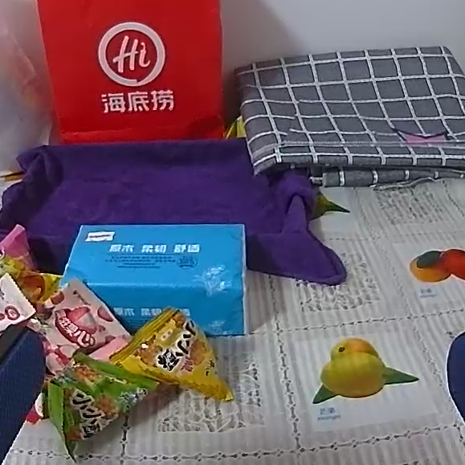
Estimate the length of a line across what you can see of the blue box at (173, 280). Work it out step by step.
Actual size ≈ 13.2 cm
Edges: (83, 280), (243, 280)
Apparent size = 243 − 83 = 160 px
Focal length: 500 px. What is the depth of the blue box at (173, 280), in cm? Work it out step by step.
Distance = focal length × actual size ÷ apparent size = 500 × 13.2 ÷ 160 = 41.2 cm
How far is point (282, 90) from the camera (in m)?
0.691
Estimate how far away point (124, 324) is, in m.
0.402
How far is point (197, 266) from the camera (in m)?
0.398
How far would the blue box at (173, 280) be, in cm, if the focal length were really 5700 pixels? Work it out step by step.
Distance = focal length × actual size ÷ apparent size = 5700 × 13.2 ÷ 160 = 470.2 cm
